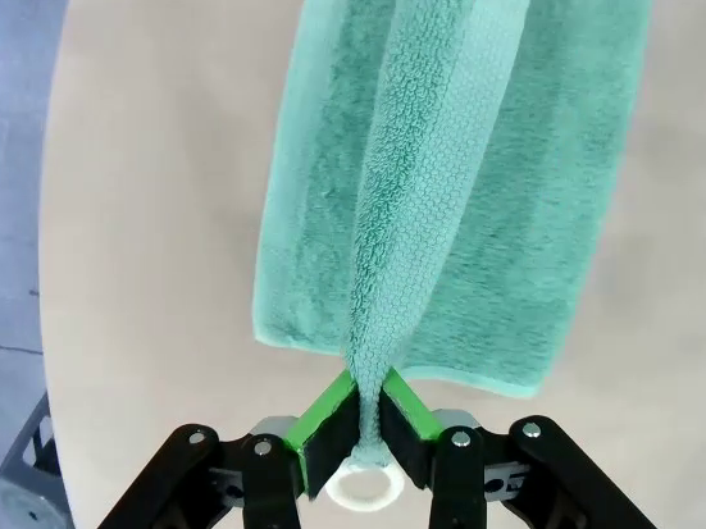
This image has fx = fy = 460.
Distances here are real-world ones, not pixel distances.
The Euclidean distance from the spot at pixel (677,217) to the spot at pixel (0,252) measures 1581 millimetres.
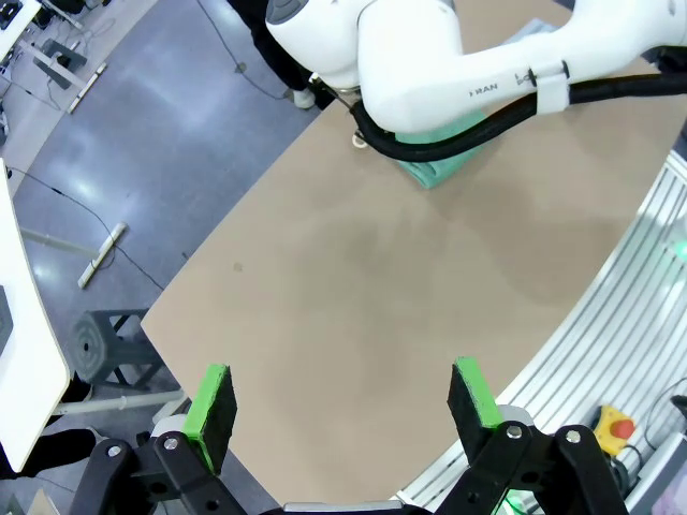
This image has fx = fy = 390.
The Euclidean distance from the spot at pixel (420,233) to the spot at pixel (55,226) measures 2685 millimetres.
